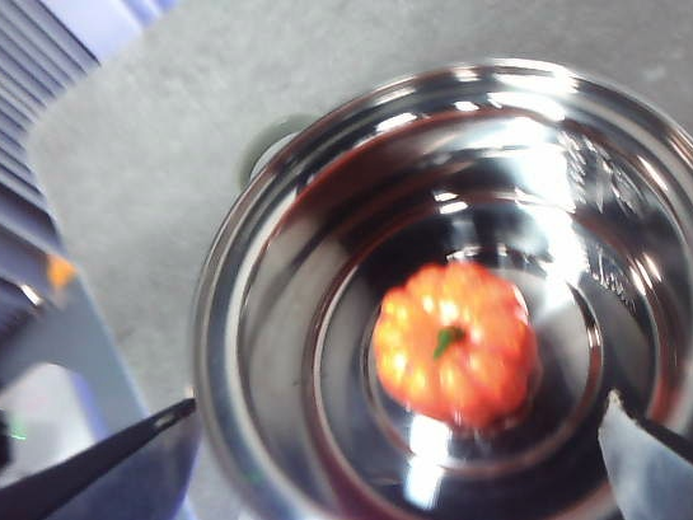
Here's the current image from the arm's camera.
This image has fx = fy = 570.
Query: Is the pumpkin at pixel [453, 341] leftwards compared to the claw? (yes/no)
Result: no
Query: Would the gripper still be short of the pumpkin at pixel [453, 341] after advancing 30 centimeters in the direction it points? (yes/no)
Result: no
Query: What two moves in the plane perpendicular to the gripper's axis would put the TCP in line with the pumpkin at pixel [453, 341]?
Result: 2.3 centimeters right / 3.8 centimeters down
